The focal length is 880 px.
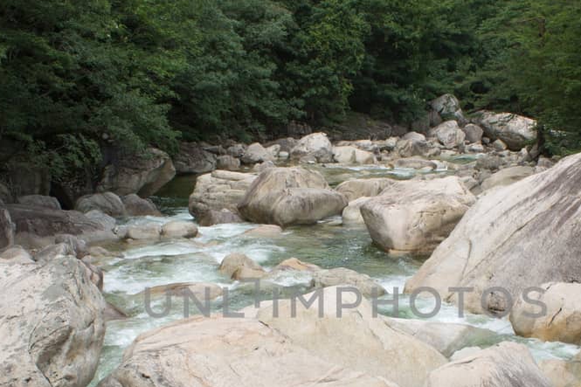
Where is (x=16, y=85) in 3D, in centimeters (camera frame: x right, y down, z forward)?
(-508, -197, 1708)

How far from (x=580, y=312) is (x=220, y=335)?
16.5 ft

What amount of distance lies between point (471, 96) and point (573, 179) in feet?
105

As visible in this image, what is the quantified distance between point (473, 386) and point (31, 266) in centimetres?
415

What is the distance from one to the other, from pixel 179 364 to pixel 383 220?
844 cm

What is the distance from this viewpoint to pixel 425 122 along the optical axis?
139 feet

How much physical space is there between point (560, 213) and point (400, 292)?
9.03ft

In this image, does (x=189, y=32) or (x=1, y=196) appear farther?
(x=189, y=32)

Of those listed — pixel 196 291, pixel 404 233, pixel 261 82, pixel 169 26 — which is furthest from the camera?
pixel 261 82

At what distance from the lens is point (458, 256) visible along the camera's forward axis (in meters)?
13.0

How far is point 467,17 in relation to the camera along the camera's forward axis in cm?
4606

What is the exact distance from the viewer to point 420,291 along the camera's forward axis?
12.7 m

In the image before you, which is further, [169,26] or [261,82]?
[261,82]

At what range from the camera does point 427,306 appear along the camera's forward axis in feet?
40.1

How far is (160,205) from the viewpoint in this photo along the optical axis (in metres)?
22.6

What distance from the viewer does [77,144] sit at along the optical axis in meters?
19.4

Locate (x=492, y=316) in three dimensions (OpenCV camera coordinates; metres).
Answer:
(2.77, 1.69, 11.83)

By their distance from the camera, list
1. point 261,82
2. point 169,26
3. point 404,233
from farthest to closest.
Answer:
point 261,82, point 169,26, point 404,233

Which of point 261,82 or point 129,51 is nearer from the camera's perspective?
point 129,51

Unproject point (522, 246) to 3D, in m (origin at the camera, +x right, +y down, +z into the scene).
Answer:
(3.43, 0.79, 12.85)

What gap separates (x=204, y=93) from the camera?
28.1 meters

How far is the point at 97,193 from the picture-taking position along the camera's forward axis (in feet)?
70.4

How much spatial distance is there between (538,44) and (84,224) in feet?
44.4
